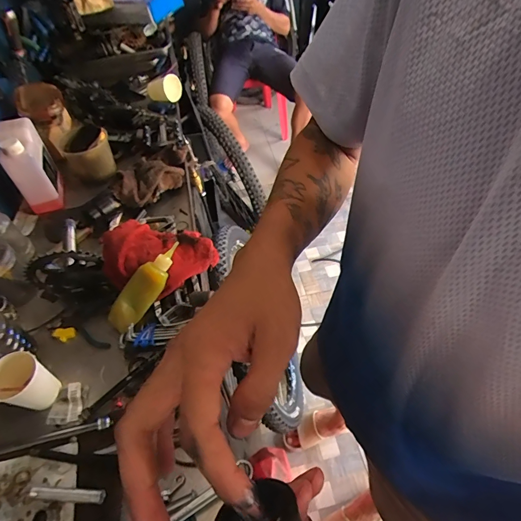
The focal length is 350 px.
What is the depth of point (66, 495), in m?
0.465
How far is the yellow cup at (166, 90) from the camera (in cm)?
107.9
